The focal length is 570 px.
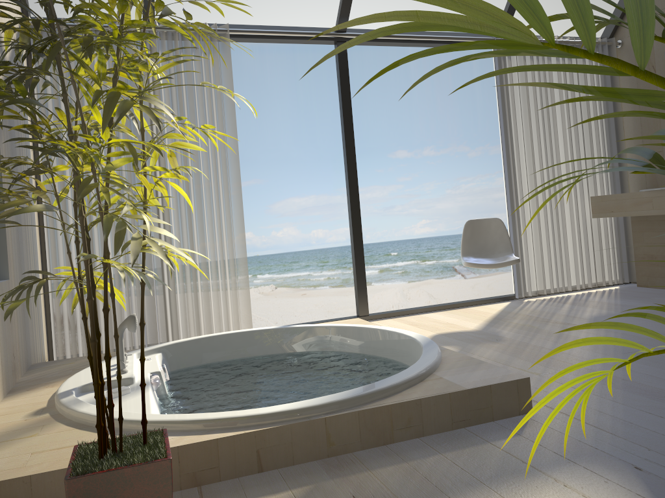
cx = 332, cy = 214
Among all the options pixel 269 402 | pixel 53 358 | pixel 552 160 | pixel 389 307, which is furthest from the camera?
pixel 389 307

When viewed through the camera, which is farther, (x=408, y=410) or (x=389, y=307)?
(x=389, y=307)

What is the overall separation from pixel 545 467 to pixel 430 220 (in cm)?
1346

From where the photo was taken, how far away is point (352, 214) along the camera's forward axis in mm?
4173

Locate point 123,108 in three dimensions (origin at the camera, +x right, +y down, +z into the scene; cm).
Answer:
(-36, -18, 100)

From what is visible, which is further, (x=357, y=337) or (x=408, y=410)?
(x=357, y=337)

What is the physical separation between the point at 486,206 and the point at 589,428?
13463 millimetres

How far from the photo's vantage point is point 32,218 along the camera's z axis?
130 inches

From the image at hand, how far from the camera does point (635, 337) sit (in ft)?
9.84

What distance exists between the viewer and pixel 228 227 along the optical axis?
3783 millimetres

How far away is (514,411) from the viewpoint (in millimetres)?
1991

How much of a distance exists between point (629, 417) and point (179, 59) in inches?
124

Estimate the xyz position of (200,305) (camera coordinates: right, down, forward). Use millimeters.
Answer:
(-844, 583, 3671)

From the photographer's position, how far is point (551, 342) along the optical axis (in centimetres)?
305

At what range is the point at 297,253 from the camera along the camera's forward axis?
14.5 m

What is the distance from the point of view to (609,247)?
4741 mm

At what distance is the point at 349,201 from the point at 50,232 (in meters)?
1.97

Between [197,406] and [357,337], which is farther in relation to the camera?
[357,337]

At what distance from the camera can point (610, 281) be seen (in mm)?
4747

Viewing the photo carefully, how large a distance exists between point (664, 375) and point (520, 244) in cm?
226

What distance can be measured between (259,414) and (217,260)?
2.06 m

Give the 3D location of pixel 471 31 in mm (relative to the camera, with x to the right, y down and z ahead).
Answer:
(99, -130, 408)

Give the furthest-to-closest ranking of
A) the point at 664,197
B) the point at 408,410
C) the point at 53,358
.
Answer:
the point at 664,197 → the point at 53,358 → the point at 408,410
